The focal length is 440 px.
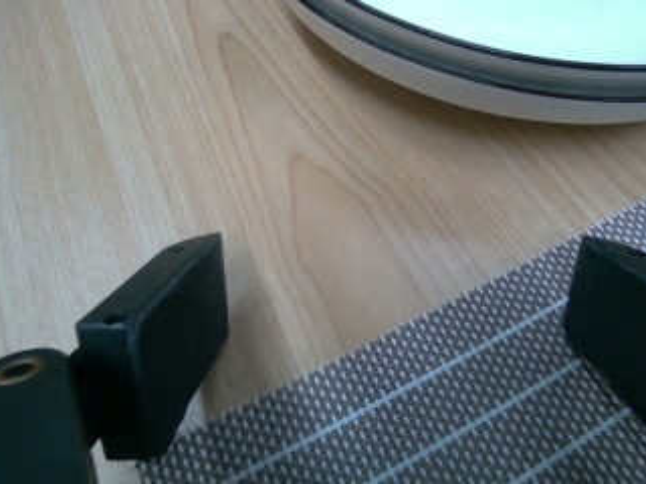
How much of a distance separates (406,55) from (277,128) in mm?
48

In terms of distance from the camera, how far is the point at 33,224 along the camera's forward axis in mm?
120

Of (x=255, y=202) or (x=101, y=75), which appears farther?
(x=101, y=75)

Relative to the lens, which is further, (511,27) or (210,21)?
(210,21)

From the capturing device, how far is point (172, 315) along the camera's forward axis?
6.9 centimetres

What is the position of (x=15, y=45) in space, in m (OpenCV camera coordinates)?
(-0.103, -0.066, 0.154)

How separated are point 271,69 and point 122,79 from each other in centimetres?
4.7

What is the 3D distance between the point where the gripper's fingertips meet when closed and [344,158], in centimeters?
3.4

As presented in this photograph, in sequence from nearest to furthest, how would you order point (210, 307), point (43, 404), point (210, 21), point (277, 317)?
point (43, 404)
point (210, 307)
point (277, 317)
point (210, 21)

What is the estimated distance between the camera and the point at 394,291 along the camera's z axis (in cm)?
10.5

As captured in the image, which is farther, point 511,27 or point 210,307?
point 511,27

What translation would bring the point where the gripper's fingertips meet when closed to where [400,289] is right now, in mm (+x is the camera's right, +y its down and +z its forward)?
(2, 5, -7)

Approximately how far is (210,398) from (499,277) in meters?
0.072

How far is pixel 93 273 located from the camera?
0.112 meters

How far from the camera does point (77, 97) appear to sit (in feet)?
0.462

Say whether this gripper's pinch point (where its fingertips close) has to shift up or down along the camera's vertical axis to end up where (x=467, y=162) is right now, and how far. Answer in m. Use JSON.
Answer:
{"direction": "up", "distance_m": 0.029}

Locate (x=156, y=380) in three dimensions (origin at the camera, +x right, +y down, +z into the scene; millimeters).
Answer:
(-24, 20, 64)

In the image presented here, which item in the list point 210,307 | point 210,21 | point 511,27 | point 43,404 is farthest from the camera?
point 210,21

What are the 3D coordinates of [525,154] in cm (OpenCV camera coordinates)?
(5.8, -2.5, 12.1)

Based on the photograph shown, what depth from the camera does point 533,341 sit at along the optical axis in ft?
0.316

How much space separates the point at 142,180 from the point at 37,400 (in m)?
0.082

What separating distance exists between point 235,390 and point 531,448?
0.063m

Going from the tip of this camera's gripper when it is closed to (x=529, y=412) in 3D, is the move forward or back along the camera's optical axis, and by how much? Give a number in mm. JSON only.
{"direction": "back", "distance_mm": 22}

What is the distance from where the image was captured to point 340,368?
9.7cm

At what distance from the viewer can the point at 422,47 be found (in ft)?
0.301

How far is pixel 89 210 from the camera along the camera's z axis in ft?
0.396

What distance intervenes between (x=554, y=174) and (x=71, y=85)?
149mm
